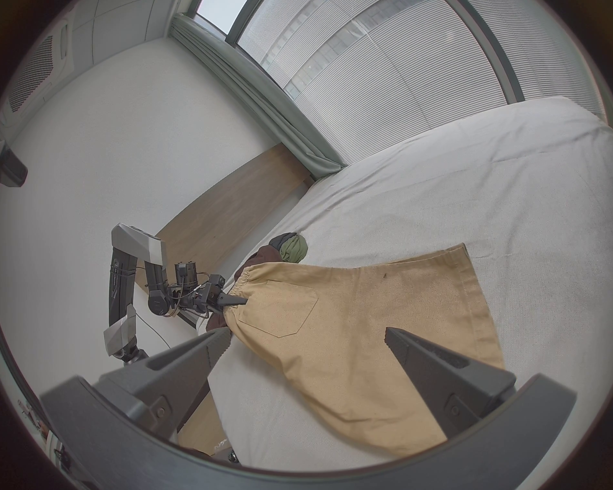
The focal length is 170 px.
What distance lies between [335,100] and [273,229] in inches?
41.54

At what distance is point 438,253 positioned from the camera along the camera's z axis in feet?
0.712

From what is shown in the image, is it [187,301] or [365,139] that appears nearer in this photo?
[187,301]

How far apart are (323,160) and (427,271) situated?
1.235 meters

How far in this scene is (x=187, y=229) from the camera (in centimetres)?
86.0

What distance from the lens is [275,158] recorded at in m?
1.268

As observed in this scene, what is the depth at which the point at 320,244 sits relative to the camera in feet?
1.748

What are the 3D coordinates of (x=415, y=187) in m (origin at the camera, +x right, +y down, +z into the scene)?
(0.311, -0.164, 0.411)

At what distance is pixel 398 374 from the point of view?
0.147 m

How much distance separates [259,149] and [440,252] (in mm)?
1419

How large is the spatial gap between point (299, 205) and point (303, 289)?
891 millimetres

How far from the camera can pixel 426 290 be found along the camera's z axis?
200 millimetres

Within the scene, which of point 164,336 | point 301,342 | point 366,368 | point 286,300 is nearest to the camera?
point 366,368

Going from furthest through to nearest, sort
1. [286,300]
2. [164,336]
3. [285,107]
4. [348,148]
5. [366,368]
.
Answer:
1. [348,148]
2. [285,107]
3. [164,336]
4. [286,300]
5. [366,368]

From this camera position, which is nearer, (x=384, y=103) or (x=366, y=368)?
(x=366, y=368)

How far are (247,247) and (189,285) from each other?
73.6 centimetres

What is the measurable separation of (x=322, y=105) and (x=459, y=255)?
4.564ft

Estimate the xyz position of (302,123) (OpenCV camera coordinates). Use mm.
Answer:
(-29, -918, 1092)

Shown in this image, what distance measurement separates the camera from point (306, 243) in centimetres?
59.8

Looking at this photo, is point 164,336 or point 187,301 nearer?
point 187,301

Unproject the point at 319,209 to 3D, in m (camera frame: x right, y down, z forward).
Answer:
(0.061, -0.169, 0.782)

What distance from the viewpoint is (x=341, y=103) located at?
0.978 m

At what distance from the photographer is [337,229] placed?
1.743ft
